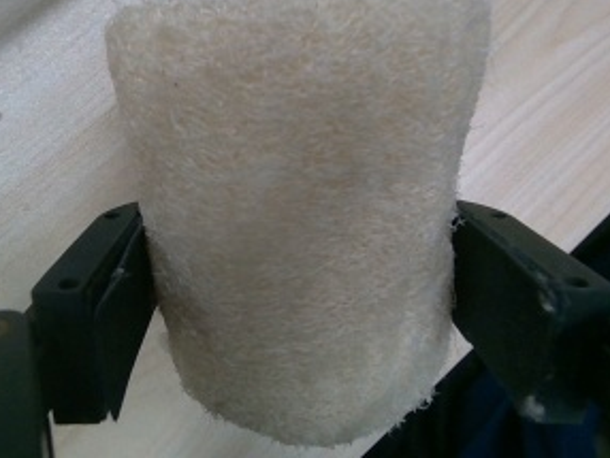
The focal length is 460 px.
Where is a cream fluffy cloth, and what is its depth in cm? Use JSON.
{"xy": [297, 94], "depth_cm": 6.0}
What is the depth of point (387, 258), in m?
0.07
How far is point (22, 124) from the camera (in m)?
0.12
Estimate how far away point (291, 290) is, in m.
0.07
